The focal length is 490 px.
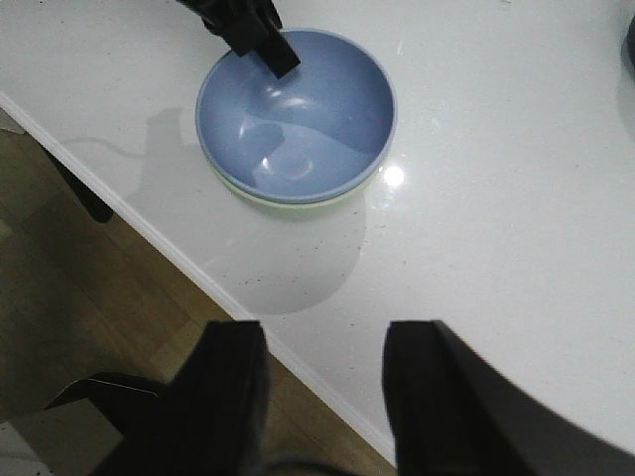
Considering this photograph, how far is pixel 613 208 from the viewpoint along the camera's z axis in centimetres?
38.1

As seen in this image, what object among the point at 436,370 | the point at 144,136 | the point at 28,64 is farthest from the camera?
the point at 28,64

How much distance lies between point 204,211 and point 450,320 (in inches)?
7.83

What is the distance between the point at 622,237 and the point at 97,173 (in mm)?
408

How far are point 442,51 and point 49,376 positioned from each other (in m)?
1.041

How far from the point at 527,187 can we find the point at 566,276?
0.075 metres

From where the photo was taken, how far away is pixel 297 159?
37.7 centimetres

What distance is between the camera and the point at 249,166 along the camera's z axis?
36.9cm

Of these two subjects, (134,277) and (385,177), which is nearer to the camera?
(385,177)

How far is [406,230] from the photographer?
37.2 cm

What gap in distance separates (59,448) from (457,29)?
2.421 ft

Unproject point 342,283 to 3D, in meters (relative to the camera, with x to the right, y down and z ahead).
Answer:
(0.021, 0.041, 0.353)

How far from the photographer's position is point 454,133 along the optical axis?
1.345 ft

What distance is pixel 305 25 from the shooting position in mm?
461

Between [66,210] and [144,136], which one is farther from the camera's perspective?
[66,210]

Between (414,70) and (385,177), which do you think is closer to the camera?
(385,177)

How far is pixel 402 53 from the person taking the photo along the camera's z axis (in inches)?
17.62

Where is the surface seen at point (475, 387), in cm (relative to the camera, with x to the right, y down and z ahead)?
(2.6, 2.6, 7.9)

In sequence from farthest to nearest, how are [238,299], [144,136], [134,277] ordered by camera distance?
[134,277], [144,136], [238,299]

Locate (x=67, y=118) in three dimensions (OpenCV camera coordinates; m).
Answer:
(-0.206, -0.090, 0.413)

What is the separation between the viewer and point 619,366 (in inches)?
13.01

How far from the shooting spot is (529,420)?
0.234 feet

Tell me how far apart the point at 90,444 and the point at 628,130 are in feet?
2.689
